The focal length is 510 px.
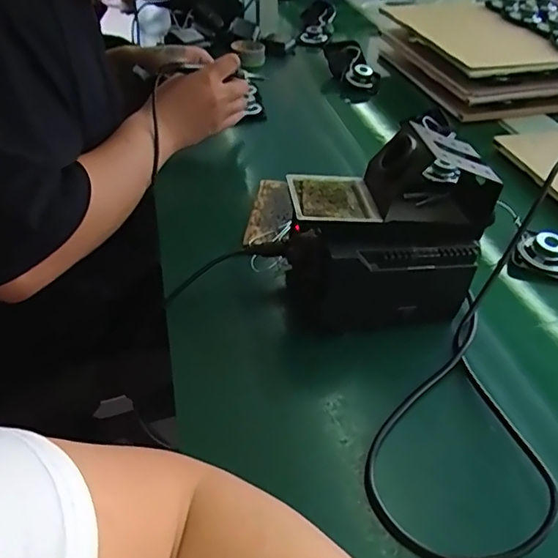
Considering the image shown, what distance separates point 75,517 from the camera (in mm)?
198

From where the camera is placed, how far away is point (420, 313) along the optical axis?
18.30 inches

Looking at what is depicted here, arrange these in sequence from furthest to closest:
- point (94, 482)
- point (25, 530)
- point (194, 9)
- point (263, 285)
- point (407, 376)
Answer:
point (194, 9) > point (263, 285) > point (407, 376) > point (94, 482) > point (25, 530)

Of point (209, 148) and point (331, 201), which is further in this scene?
point (209, 148)

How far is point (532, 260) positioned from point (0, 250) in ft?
2.515

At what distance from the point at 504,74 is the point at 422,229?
47.3 centimetres

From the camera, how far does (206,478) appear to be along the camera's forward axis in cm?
27.8

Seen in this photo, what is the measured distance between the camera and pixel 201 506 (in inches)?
10.31

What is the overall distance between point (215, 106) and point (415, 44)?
425 millimetres

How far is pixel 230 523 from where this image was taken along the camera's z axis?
0.849 feet

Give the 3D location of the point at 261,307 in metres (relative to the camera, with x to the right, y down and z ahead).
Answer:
(-0.017, 0.028, 0.502)

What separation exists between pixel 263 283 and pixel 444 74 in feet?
1.687

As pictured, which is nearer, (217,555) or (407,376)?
(217,555)

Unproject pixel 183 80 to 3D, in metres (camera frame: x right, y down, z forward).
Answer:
(-0.121, -0.252, 0.647)

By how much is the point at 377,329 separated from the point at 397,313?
0.92 inches

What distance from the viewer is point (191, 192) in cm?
70.1

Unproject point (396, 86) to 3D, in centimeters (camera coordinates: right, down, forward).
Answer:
(24.5, -40.1, 106.1)

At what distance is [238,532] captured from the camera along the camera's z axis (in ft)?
0.839

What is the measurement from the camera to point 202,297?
0.487m

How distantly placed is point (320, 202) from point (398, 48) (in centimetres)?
66.0

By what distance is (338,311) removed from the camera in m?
0.452

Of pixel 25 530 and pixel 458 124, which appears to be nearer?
pixel 25 530

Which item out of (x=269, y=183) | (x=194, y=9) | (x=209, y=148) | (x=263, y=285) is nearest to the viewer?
(x=263, y=285)
